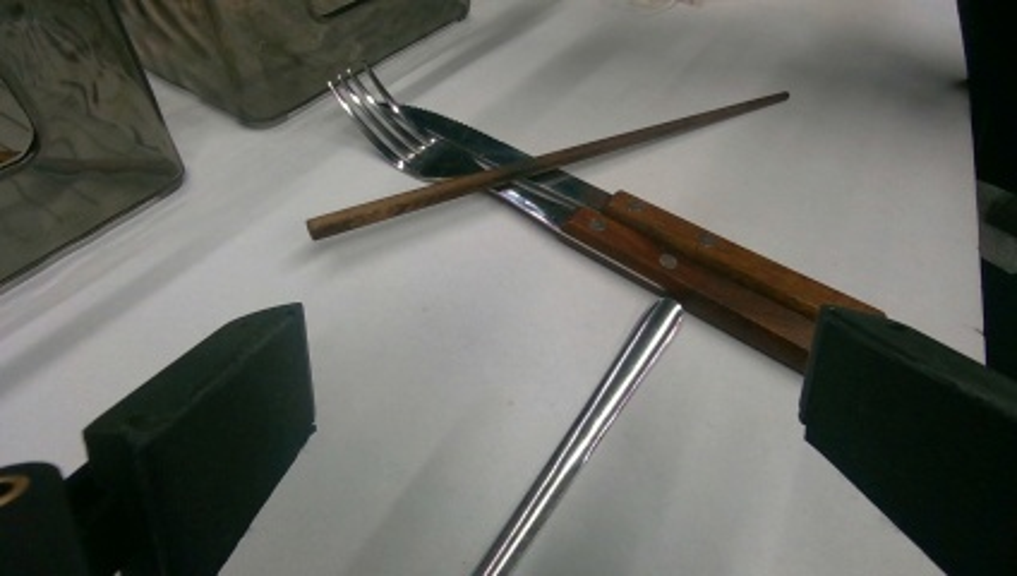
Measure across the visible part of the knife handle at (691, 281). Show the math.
Physical size ≈ 1.4 cm
Edge pixels: (681, 301), (700, 265)
Size in the image = sqrt((700 - 681)^2 + (301 - 265)^2) = 41 px
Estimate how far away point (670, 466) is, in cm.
13.6
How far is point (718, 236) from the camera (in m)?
0.179
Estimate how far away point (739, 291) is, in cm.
16.5
